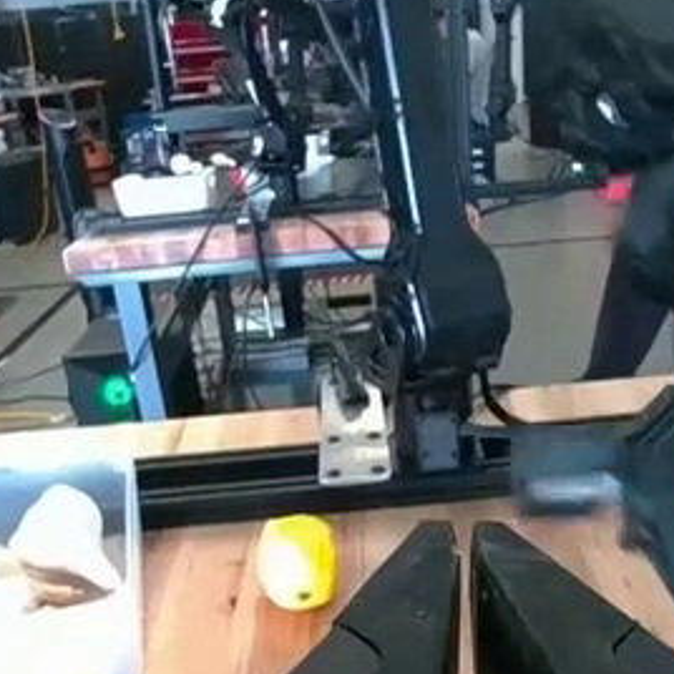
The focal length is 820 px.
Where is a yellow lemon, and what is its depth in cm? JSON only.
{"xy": [298, 554], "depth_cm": 45.2}
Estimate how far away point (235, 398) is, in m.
2.36
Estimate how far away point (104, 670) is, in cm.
40.0
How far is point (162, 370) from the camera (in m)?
1.67
